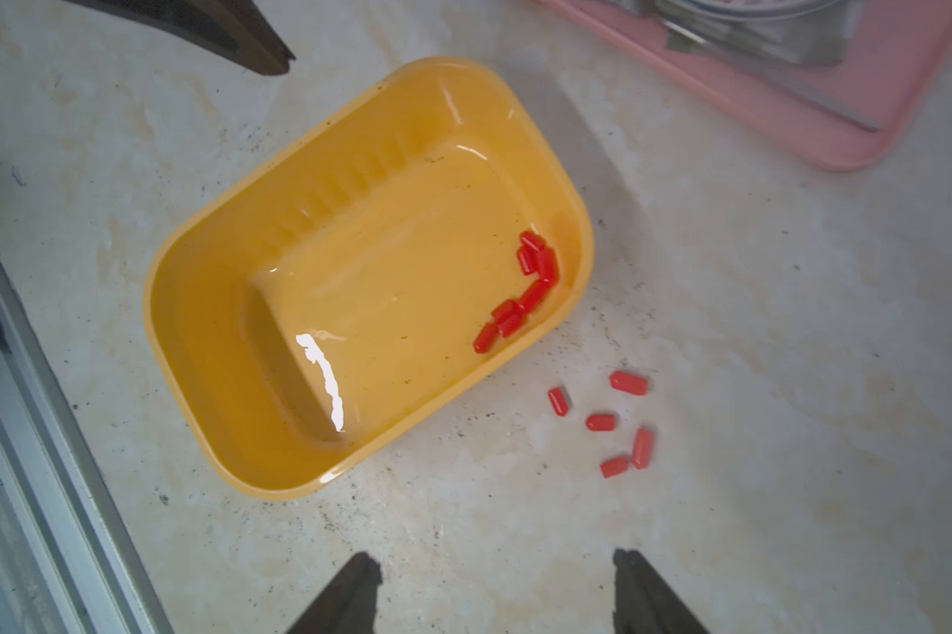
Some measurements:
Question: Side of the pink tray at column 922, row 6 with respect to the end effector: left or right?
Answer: right

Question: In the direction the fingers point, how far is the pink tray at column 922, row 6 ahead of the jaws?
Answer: 0.265 meters

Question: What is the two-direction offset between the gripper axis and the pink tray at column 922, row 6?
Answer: right by 0.280 meters and up by 0.153 meters

